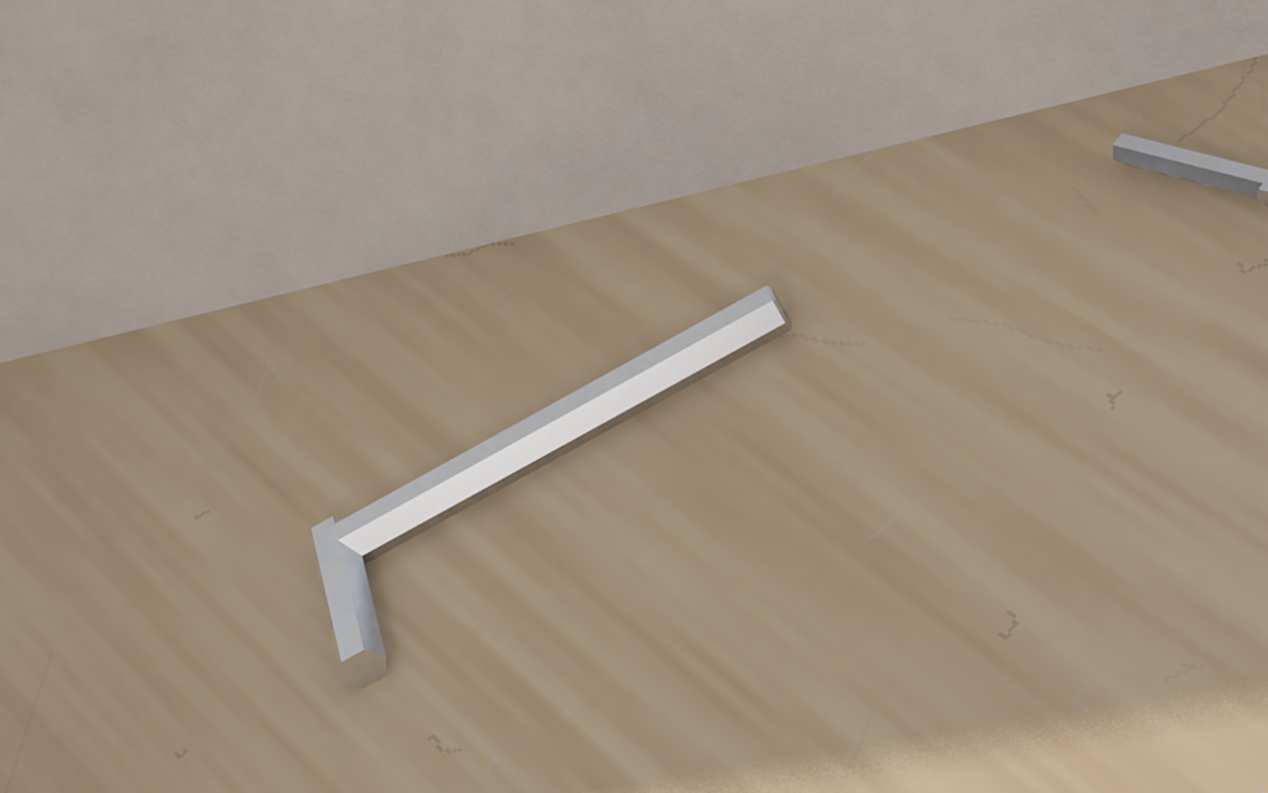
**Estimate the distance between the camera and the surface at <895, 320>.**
About 55.0 cm

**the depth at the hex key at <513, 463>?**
About 56.2 cm

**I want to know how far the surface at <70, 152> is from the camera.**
About 60.9 cm

